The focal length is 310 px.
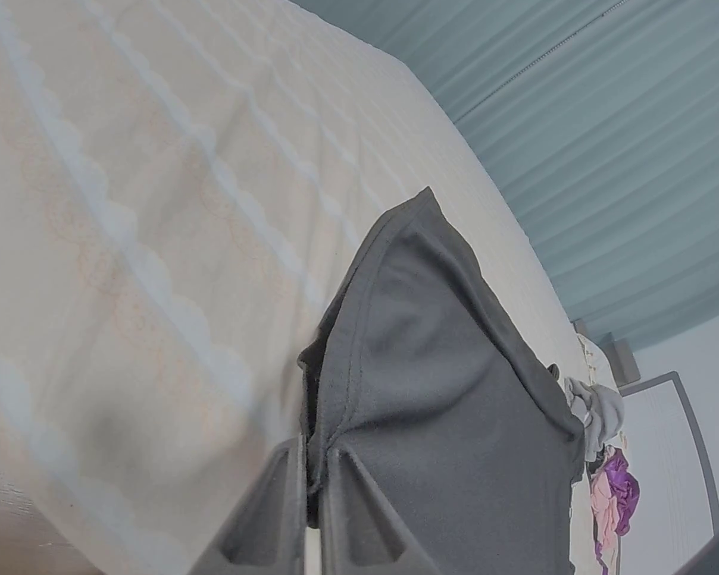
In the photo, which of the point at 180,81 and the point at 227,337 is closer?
the point at 227,337

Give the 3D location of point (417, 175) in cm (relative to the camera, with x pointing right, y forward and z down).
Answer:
(8.7, 43.9, -16.2)

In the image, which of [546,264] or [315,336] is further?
[546,264]

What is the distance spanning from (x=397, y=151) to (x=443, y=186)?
13.1 cm

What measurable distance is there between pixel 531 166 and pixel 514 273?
106.6 centimetres

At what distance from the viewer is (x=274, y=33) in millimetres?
329

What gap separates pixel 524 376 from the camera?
0.396m

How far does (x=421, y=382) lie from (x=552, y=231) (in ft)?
5.492

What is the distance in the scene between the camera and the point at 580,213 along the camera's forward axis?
4.651ft

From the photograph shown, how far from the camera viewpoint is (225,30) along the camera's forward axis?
249 mm

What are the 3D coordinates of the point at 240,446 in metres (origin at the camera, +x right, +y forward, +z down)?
(-0.050, 0.118, 0.069)

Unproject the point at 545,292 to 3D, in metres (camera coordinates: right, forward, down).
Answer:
(0.647, 1.006, 0.018)

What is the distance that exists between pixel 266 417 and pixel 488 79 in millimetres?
1711

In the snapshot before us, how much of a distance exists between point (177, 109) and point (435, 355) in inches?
10.21

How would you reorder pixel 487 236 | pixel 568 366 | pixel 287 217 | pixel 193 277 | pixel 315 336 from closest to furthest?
pixel 193 277 → pixel 315 336 → pixel 287 217 → pixel 487 236 → pixel 568 366

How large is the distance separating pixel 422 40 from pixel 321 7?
63.0cm

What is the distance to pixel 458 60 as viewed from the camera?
4.249 feet

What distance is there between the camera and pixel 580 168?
1319 millimetres

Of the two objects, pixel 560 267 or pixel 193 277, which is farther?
pixel 560 267

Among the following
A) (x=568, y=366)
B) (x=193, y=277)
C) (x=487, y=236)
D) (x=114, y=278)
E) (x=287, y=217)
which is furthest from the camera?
(x=568, y=366)

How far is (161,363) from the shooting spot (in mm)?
107

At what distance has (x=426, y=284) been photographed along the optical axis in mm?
284

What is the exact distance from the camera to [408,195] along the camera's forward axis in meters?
0.372
